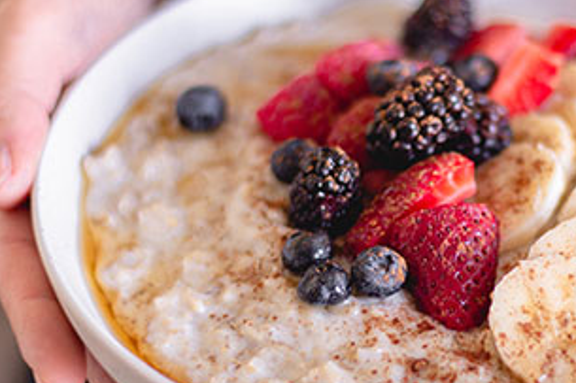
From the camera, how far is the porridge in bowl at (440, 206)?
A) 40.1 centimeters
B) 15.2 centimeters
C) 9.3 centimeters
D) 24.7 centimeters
A)
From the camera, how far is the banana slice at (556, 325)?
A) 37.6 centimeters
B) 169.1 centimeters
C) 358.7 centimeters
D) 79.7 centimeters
A)
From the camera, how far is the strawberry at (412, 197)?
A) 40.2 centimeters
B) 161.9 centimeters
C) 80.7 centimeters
A)
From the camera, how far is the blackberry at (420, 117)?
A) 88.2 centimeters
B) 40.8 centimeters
B)
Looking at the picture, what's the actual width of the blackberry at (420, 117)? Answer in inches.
0.7 inches.
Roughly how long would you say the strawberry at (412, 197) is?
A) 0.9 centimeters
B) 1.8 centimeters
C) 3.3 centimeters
C)
